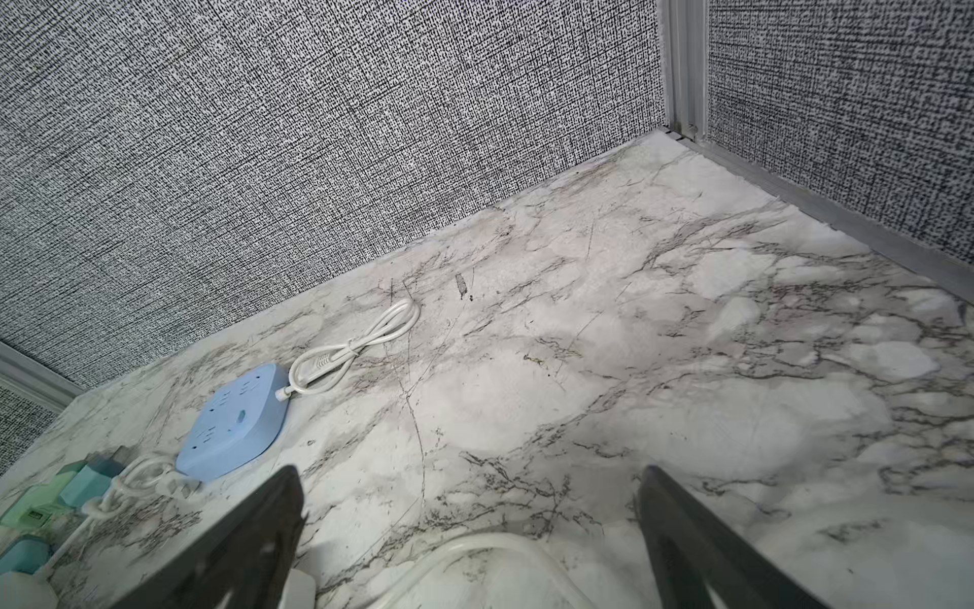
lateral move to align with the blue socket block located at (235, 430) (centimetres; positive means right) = -23.2
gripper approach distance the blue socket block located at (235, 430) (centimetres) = 17.4
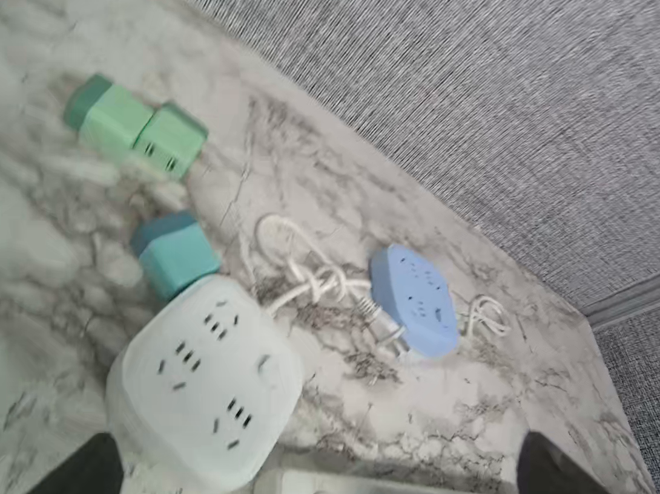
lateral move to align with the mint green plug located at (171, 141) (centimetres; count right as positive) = -10.2
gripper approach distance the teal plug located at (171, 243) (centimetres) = 15.7
